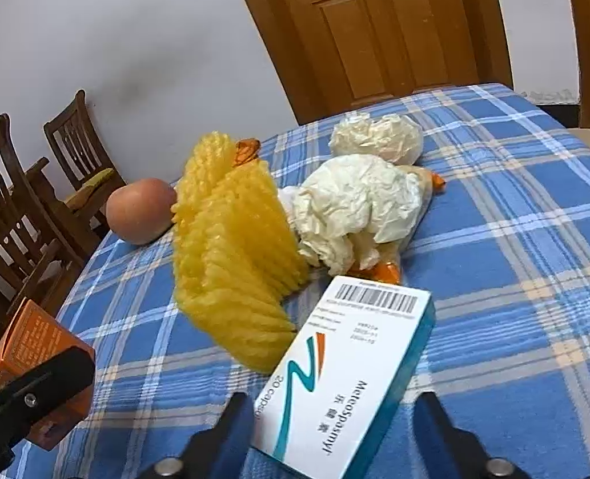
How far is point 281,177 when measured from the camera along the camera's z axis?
1.069 feet

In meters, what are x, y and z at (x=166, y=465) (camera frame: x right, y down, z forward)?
(-0.034, 0.053, 0.069)

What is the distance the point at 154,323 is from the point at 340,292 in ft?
0.503

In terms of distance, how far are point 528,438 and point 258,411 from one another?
0.104 meters

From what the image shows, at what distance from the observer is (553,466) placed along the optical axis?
0.250 ft

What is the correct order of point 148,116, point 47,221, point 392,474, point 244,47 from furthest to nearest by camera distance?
point 148,116 > point 244,47 > point 47,221 > point 392,474

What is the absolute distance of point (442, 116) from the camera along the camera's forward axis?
1.020 ft

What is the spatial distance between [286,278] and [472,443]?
0.395 ft

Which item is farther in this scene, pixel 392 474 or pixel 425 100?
pixel 425 100

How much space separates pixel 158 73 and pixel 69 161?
0.777m

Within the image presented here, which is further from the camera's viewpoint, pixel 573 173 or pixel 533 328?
pixel 573 173

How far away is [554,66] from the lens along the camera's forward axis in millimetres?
1099

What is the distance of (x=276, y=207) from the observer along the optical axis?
0.160m

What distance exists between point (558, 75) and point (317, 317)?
1699 mm

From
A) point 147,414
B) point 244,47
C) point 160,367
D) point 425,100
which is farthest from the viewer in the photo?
point 244,47

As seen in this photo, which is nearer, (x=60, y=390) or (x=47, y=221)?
(x=60, y=390)

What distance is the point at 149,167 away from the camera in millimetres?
1806

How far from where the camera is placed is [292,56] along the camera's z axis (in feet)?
4.714

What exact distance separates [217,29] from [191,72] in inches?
9.54

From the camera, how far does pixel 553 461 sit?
78 mm

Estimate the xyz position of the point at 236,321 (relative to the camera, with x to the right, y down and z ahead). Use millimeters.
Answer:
(-23, 31, 130)

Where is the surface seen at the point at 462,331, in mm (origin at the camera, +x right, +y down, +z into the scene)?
(73, 38, 136)

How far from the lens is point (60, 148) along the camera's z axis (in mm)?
1668
